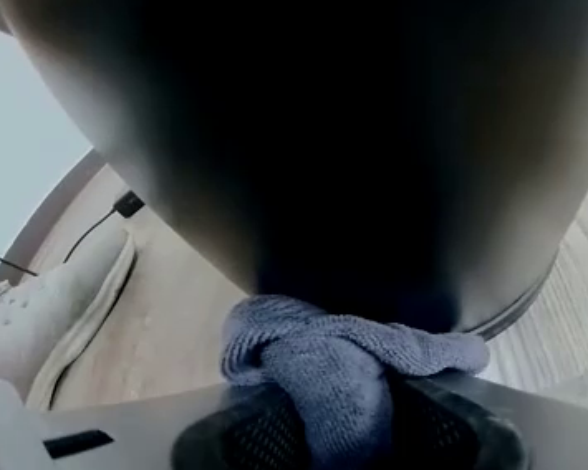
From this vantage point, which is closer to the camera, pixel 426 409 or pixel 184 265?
pixel 426 409

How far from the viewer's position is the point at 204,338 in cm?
16.7

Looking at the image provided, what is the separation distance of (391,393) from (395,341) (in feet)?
0.068

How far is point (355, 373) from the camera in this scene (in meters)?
0.073

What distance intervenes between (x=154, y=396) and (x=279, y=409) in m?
0.135

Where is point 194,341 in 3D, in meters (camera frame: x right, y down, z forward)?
(-0.072, 0.073, 0.169)

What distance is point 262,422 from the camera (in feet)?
0.213

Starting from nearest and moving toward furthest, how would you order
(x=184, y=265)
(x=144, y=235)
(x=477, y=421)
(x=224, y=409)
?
(x=477, y=421)
(x=224, y=409)
(x=184, y=265)
(x=144, y=235)

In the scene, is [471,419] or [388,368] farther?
[388,368]

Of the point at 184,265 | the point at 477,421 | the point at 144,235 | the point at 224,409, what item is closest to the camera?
the point at 477,421

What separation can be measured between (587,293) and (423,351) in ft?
0.308

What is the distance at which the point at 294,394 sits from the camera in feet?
0.248

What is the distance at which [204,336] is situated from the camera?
0.551ft

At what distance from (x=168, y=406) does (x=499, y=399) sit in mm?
99

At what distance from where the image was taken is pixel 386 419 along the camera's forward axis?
73mm

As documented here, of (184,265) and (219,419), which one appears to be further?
(184,265)

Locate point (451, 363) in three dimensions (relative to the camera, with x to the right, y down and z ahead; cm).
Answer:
(6.0, 5.2, 7.9)

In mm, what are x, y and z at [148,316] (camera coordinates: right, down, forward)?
(-130, 69, 209)

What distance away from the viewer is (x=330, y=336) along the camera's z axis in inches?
3.08

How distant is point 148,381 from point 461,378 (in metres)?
0.201

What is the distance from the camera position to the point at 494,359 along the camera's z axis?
0.258 ft

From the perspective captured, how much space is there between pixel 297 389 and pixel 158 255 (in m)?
0.244

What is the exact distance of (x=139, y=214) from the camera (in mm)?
375
